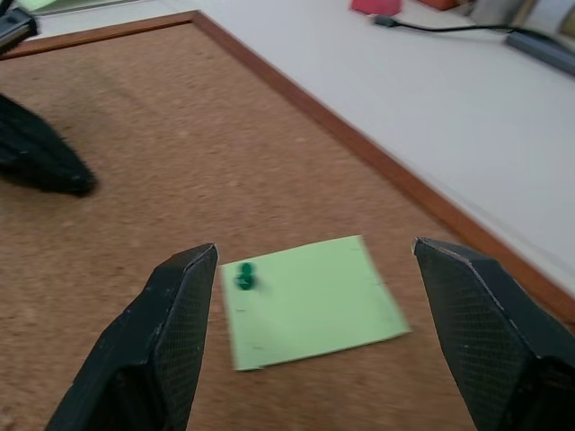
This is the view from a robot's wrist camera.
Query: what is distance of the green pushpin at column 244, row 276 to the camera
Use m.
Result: Maybe 0.155 m.
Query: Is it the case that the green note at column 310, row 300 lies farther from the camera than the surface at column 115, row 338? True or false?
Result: true
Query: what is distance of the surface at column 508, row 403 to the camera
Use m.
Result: 0.063 m from the camera.
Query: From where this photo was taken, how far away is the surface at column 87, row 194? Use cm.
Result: Depth: 18.3 cm.
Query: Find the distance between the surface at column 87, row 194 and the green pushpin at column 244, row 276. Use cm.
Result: My estimate is 9.7 cm.
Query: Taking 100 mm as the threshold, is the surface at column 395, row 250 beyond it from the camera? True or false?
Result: true
